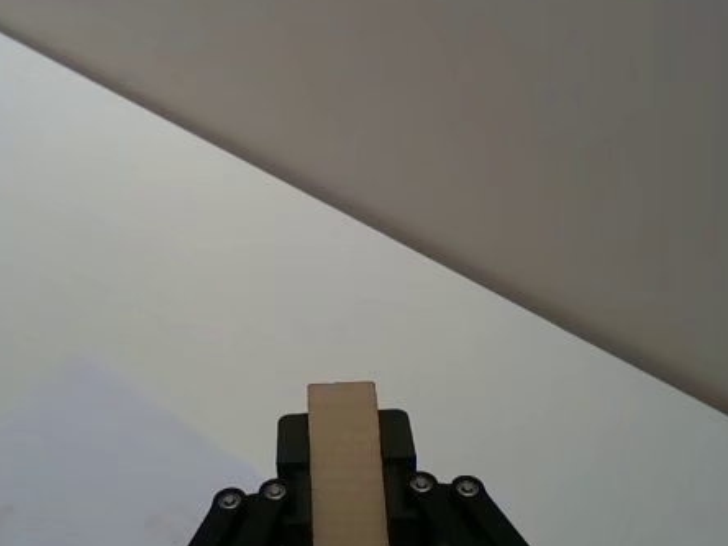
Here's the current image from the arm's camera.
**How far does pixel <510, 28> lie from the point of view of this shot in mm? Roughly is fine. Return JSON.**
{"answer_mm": 287}

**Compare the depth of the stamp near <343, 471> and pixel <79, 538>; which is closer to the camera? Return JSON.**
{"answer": "stamp near <343, 471>"}

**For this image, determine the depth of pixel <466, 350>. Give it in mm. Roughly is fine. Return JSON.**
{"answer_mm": 345}

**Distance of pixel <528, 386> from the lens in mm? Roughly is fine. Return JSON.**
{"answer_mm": 338}

